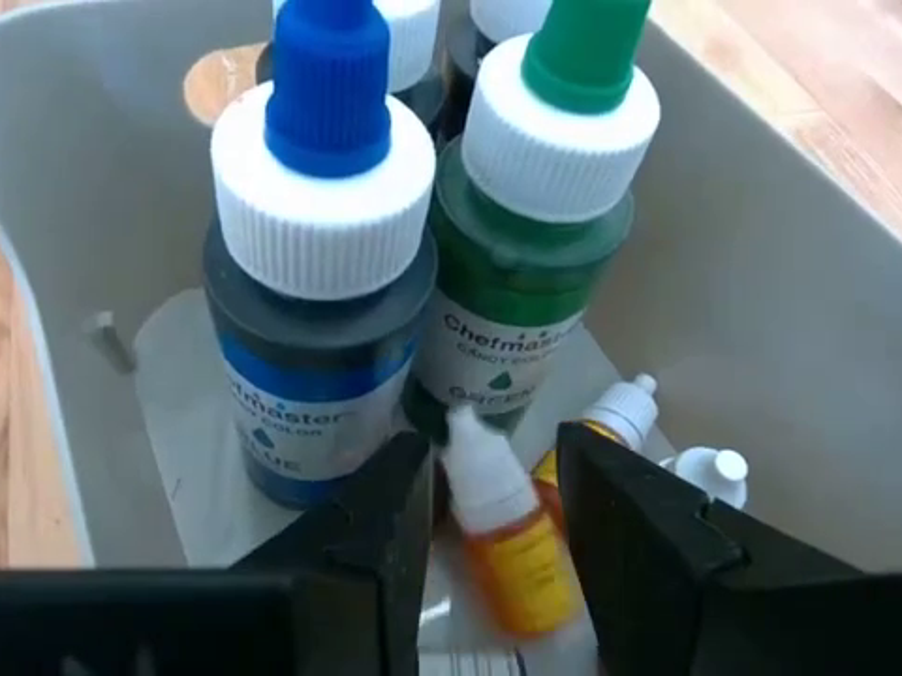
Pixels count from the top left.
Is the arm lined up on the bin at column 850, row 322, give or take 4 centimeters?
No.
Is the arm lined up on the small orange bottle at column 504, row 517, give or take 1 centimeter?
No.
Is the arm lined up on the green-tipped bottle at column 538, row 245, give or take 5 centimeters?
Yes.
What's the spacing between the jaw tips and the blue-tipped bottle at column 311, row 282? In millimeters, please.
48
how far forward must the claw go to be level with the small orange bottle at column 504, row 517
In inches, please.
0.3
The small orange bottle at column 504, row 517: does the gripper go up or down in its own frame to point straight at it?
down
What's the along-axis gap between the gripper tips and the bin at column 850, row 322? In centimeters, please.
1.3
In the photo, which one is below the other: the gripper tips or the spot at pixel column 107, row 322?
The gripper tips.
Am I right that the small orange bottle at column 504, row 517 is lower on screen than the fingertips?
Yes.
